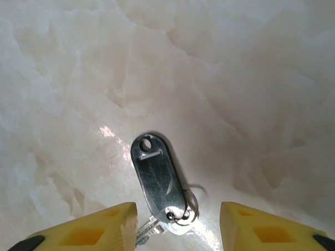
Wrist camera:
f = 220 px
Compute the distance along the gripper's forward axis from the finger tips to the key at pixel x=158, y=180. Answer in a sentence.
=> Moving straight along its axis, the tool tip reaches the level of the key at pixel x=158, y=180 after 24 mm.
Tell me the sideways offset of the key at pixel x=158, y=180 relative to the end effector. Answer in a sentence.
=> Measured sideways from the fingers, the position of the key at pixel x=158, y=180 is 11 mm to the left.
